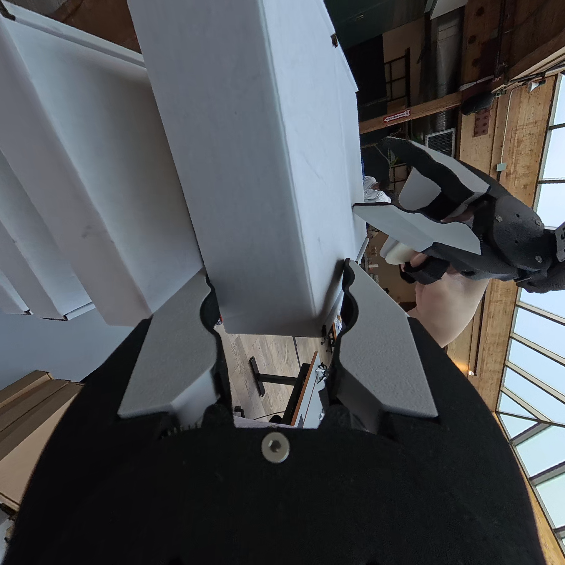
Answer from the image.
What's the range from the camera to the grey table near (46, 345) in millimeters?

542 mm

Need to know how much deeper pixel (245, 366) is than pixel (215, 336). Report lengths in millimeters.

2541 mm

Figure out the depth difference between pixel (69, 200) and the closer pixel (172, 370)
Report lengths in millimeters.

47 mm

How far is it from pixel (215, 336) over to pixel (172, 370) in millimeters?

17 mm

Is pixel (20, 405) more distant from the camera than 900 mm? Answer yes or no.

no

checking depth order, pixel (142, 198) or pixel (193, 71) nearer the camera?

pixel (193, 71)

